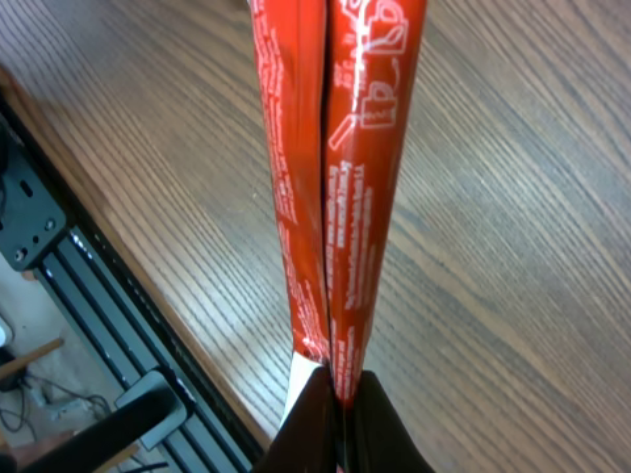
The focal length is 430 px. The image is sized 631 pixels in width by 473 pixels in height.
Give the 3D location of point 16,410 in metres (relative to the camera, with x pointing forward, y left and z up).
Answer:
(1.618, 1.071, -0.627)

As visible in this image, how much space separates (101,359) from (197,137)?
0.631ft

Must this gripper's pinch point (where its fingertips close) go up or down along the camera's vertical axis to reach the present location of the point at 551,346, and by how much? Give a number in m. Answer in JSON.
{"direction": "down", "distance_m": 0.036}

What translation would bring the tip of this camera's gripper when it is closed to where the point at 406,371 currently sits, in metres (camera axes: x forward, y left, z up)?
(0.198, -0.056, -0.059)

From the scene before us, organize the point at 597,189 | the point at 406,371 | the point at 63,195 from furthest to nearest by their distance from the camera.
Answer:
the point at 63,195, the point at 406,371, the point at 597,189

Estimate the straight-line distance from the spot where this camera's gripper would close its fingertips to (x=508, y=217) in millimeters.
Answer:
214

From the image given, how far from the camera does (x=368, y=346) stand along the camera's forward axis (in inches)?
11.82

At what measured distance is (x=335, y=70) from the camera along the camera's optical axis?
0.062 m

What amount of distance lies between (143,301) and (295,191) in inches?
12.39

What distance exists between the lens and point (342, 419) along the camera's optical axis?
82 millimetres

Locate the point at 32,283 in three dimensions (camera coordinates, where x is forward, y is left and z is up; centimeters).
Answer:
(155.7, 98.0, -16.2)

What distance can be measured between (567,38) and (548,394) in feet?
0.742

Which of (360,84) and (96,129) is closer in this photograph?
(360,84)

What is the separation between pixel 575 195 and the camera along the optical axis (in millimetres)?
253

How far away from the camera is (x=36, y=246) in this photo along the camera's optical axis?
35.9 centimetres

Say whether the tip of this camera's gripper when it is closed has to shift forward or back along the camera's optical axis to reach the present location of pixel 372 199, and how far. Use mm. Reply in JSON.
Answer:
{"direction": "back", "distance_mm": 26}

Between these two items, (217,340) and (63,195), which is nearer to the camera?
(217,340)

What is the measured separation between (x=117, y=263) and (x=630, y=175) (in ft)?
1.230

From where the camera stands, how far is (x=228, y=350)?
33.7 centimetres

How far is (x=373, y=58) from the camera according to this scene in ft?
0.195

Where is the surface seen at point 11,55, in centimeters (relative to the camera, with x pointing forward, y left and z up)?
(39.1, 26.4, 15.8)

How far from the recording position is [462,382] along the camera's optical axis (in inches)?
11.05

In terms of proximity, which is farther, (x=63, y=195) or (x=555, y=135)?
(x=63, y=195)

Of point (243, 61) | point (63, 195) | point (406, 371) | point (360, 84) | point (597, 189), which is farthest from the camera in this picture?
point (63, 195)

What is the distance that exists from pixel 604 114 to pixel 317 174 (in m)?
0.258

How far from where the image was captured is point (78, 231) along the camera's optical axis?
0.356 m

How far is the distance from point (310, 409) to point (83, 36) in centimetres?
40.0
